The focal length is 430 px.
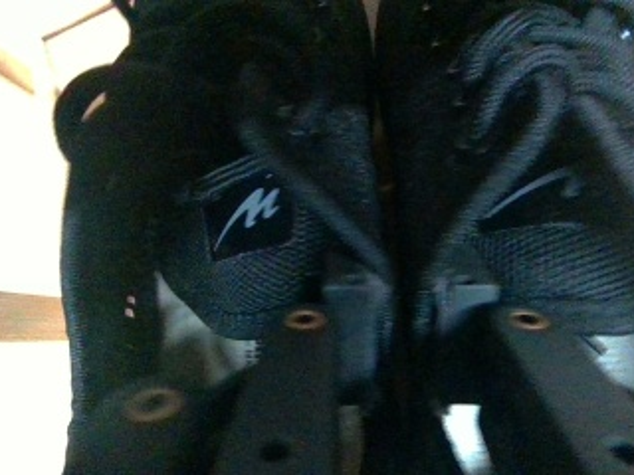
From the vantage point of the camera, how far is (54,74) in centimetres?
23.8

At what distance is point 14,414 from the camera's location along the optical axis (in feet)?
0.677

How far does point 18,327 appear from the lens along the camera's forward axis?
0.526ft

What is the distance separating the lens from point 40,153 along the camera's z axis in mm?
233

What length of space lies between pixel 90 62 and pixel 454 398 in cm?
24.6

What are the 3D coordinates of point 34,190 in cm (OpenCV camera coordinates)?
(-14.3, -2.4, 23.0)

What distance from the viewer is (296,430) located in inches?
2.02

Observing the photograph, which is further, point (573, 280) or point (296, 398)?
point (573, 280)

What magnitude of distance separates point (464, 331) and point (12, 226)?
237mm

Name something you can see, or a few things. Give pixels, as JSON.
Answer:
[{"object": "black shoes", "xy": [258, 198]}]

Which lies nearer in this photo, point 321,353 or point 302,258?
point 321,353

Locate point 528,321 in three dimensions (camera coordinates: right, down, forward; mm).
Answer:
(36, 14, 70)

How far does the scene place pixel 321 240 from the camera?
89 millimetres

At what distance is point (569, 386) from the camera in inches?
2.13

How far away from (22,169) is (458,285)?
0.242 metres

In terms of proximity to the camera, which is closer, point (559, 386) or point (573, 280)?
point (559, 386)

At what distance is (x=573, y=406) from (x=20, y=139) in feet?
0.896

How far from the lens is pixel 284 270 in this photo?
0.089m
